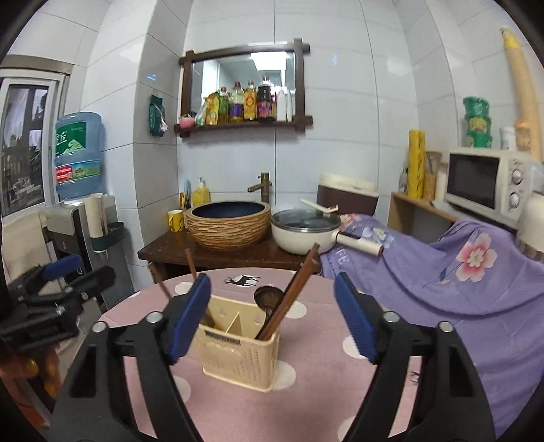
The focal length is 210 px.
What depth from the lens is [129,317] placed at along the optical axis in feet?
1.348

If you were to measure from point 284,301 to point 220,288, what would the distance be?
39.1 centimetres

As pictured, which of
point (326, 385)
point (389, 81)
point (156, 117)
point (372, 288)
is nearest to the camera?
point (326, 385)

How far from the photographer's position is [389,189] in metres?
1.094

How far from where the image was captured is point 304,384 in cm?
28.0

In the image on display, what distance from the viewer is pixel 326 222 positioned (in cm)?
78.3

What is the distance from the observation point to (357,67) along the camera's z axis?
907mm

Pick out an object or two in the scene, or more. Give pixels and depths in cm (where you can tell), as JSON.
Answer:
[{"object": "lidded white pot", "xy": [306, 231], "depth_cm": 72.4}, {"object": "woven basin", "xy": [230, 224], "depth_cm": 76.8}, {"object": "purple flowered cloth", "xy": [459, 272]}, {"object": "dark spoon", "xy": [267, 296], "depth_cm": 26.5}, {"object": "round pink polka-dot table", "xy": [313, 367], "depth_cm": 31.5}, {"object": "cream slotted utensil holder", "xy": [238, 354], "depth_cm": 24.0}]

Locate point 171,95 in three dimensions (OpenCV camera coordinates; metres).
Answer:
(-0.580, -0.724, 0.960)

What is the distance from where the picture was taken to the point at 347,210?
0.901 m

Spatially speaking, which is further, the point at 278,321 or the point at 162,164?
the point at 162,164

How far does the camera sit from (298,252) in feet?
2.525

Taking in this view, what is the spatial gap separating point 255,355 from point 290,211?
719 millimetres

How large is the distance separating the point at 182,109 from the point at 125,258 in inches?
35.35

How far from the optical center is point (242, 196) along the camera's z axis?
1176mm

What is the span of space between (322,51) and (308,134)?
1.787ft

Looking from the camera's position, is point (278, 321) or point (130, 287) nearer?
point (278, 321)

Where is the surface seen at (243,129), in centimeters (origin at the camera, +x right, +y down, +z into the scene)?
(-15.2, -49.8, 107.0)
